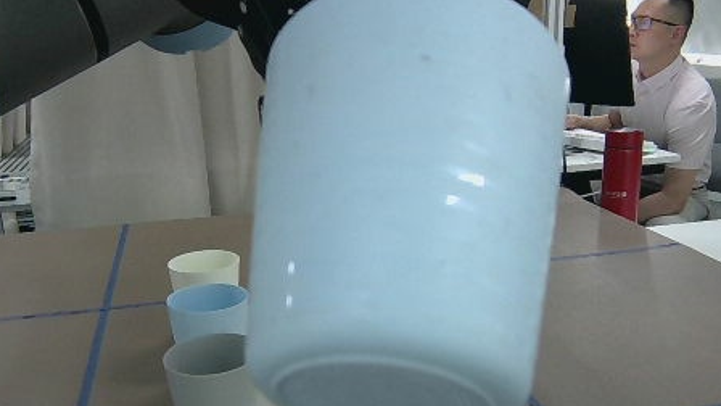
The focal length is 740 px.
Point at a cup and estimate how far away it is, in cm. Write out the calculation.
Position in the image: (411, 142)
Endpoints: (256, 194), (552, 224)
Size in the image = sqrt((552 - 256)^2 + (224 - 194)^2) = 298 px
Actual size: about 7.7 cm
Depth = focal length * actual size / size in the image = 740 * 7.7 / 298 = 19.1 cm
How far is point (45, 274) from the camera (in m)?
1.05
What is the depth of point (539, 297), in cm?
18.2
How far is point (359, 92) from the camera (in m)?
0.18
